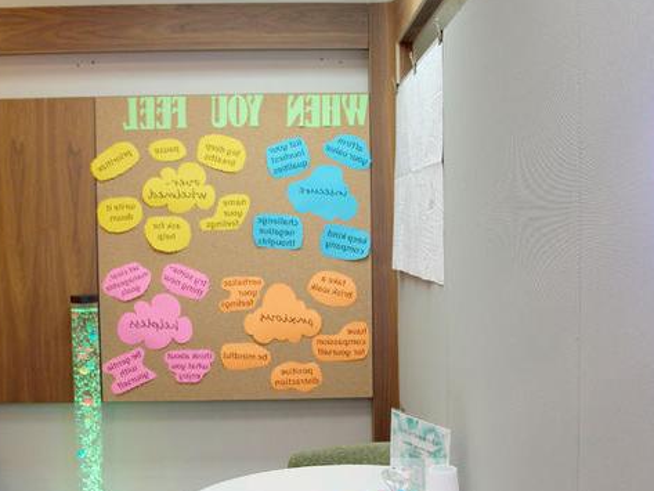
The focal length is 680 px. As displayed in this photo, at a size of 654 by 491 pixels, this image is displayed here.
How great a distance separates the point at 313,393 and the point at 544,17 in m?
2.00

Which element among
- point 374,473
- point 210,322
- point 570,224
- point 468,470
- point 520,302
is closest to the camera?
point 570,224

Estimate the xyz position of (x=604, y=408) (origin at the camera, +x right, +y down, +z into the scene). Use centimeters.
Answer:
(40, 24, 100)

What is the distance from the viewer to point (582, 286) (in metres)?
1.08

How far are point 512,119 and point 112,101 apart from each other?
1.99 meters

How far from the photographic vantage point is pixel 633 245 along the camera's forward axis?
0.91 meters

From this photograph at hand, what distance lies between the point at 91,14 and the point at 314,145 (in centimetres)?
109

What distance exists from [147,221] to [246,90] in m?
0.72

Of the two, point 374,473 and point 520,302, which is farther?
point 374,473

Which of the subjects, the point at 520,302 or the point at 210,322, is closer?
the point at 520,302

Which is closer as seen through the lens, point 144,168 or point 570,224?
point 570,224

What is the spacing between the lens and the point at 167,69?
298 centimetres

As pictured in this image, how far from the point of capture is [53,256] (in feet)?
9.38

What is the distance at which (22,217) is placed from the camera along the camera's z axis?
286 cm

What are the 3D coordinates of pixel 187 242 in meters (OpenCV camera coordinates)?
(-0.60, -0.01, 2.88)

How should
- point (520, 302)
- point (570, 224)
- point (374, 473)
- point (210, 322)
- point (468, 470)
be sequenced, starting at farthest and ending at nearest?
point (210, 322) → point (374, 473) → point (468, 470) → point (520, 302) → point (570, 224)

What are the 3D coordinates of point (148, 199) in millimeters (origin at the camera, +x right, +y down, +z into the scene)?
(-764, -195, 2874)

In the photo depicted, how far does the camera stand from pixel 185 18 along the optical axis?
9.46 feet

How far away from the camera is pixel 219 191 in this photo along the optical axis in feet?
9.50

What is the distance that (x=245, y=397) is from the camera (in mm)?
2895

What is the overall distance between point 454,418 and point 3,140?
2198 millimetres

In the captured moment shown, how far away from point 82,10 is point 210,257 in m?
1.18

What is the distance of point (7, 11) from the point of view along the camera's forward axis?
112 inches
